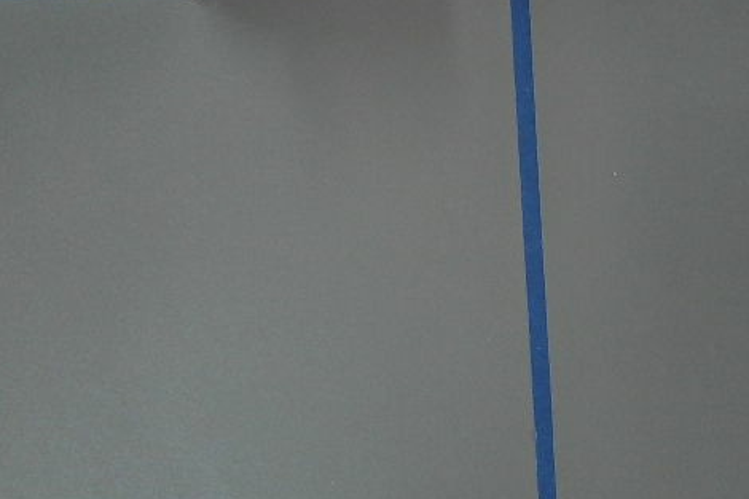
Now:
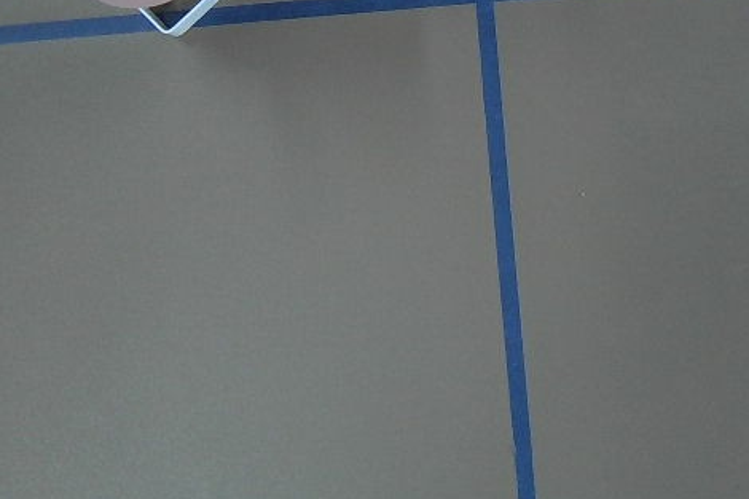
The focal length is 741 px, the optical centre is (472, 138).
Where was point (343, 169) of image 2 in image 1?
[364, 141]
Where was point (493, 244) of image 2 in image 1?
[519, 224]
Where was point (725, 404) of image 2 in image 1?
out of view
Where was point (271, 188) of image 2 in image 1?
[288, 159]
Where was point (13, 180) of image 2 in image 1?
[15, 143]
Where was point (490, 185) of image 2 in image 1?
[517, 162]
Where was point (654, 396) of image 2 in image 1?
[681, 384]
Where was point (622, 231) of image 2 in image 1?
[654, 214]
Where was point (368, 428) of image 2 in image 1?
[384, 410]
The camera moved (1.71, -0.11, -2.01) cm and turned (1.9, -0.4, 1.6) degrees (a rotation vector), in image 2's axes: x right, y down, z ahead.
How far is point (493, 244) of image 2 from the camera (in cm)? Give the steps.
In image 1: (519, 224)
Lens distortion: small
With the camera's turn undone = (519, 224) rotated by (-1.9, 0.4, -1.6) degrees = (527, 248)
Shift in x = 527 − 493 = 34 px
Pixels from centre = 527 − 472 = 55 px
Depth = (focal length × move right − pixels from centre × move ahead) ÷ shift = (741 × 1.71 − 55 × (-2.01)) ÷ 34 = (1267.11 − (-110.55)) ÷ 34 = 1377.66 ÷ 34 = 40.5 cm
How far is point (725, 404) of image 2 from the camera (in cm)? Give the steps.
In image 1: out of view, so can't triangulate
Depth by eye ≈ 41.1 cm
